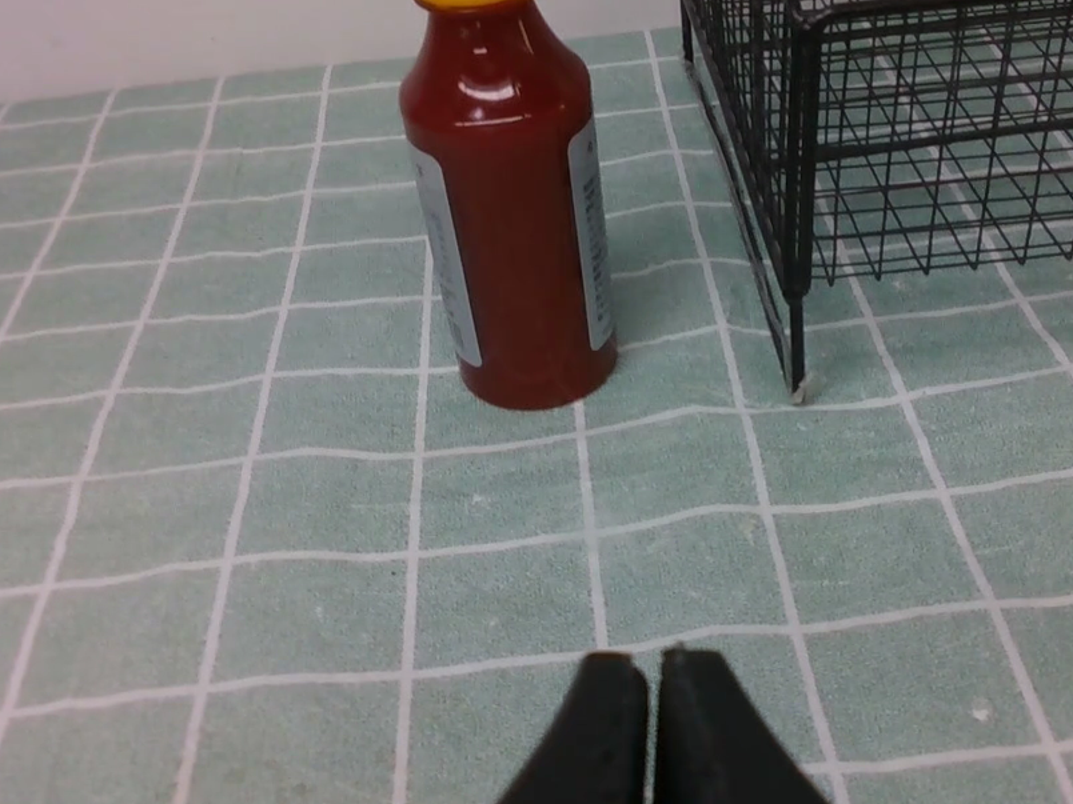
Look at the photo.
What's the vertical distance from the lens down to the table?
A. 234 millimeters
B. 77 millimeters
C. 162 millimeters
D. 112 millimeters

A.

